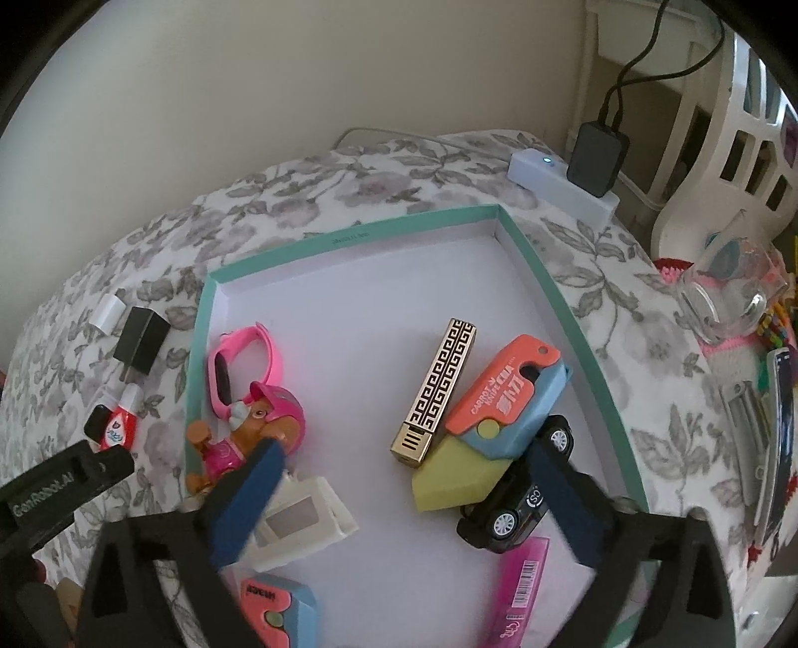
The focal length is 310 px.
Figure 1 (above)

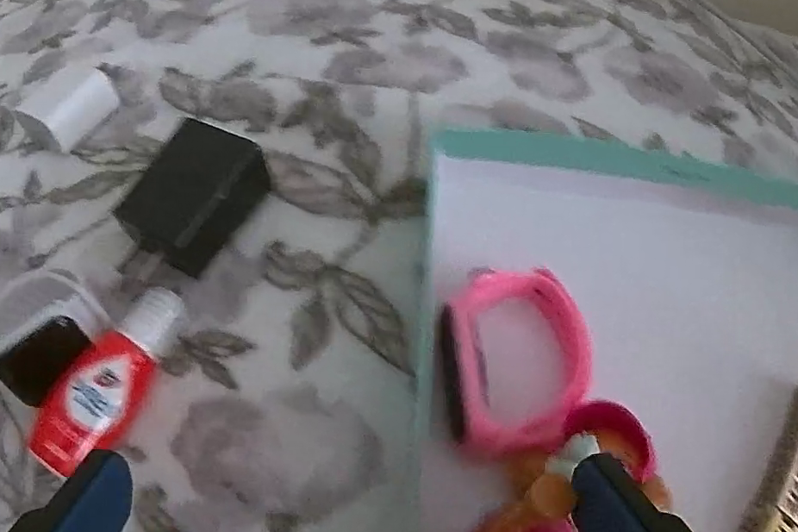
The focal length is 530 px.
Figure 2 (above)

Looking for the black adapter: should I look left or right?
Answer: left
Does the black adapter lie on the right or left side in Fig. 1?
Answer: right
